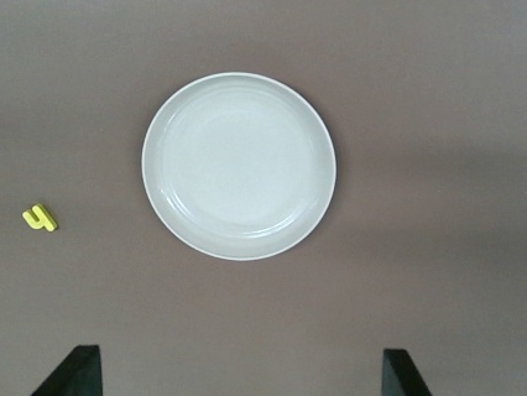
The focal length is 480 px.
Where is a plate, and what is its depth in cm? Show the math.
Pixel: (240, 155)
Edge pixels: (142, 166), (335, 166)
Size in pixels = 335 − 142 = 193 px
Physical size ≈ 19.9 cm
Distance = focal length × physical size / size in pixels = 480 × 19.9 / 193 = 49.5 cm
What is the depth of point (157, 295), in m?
0.566
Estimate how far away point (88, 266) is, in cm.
55.9
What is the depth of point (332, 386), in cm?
59.3
